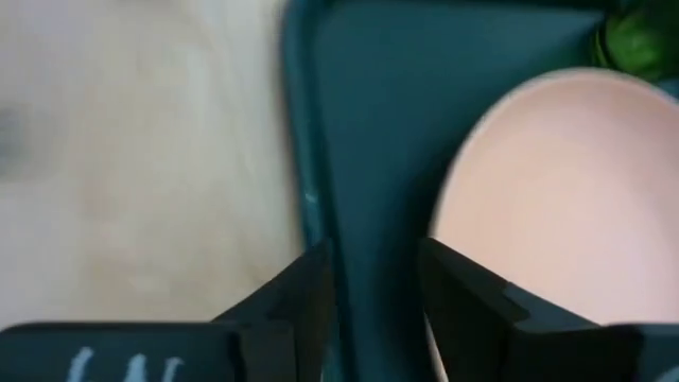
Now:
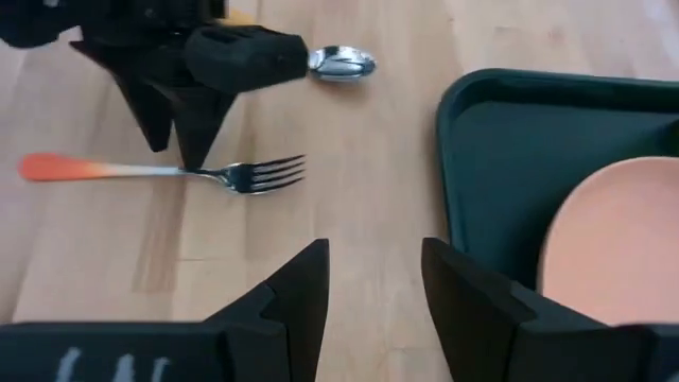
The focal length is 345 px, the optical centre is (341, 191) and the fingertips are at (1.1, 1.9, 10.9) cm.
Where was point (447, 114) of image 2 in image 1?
[298, 19]
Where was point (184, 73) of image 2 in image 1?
out of view
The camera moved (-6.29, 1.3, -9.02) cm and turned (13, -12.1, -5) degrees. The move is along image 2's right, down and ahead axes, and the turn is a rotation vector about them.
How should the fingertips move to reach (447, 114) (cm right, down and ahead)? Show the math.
In image 1: (298, 19)
Lens distortion: small
Without the rotation = (298, 19) rotated by (-13, 12.1, 5) degrees = (383, 109)
Parallax in x = 383 - 447 = -64 px
Pixels from centre = 383 - 341 = 42 px
Depth = (focal length * move right - pixels from centre * move ahead) / parallax = (345 * (-6.29) - 42 * (-9.02)) / (-64) = (-2170.05 - (-378.84)) / (-64) = -1791.21 / (-64) = 28.0 cm
Right of the camera: about 8.6 cm
Down from the camera: about -6.4 cm
Offset = (right, down, depth) - fingertips = (8.6, -6.4, 28.0) - (1.1, 1.9, 10.9) = (7.5, -8.3, 17.1) cm
Would the fingertips close on that exact spot? no
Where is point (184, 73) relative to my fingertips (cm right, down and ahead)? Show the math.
In image 1: out of view, so can't triangulate
Depth: about 18.9 cm
Right of the camera = (x - centre x) * depth / focal length = (184 - 341) * 18.9 / 345 = -8.6 cm
Down from the camera = (y - centre y) * depth / focal length = (73 - 191) * 18.9 / 345 = -6.5 cm
Offset = (right, down, depth) - fingertips = (-8.6, -6.5, 18.9) - (1.1, 1.9, 10.9) = (-9.7, -8.4, 8.0) cm
Would the fingertips close on that exact spot? no
